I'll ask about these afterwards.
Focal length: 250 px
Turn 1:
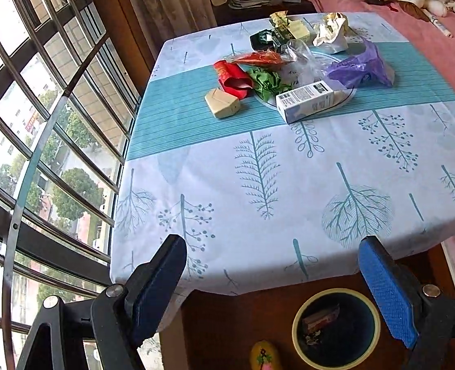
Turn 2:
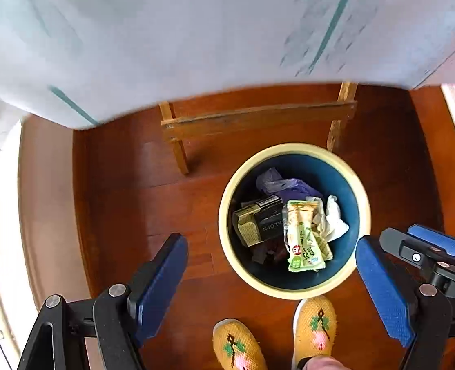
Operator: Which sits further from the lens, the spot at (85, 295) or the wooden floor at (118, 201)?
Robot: The wooden floor at (118, 201)
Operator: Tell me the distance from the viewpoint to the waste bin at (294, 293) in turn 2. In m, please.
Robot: Approx. 0.366 m
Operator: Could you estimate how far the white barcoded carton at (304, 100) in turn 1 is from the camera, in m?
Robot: Approx. 0.368 m
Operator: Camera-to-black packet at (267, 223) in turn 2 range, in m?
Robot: Approx. 0.479 m
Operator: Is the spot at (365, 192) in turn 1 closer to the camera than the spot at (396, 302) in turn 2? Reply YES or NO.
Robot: NO
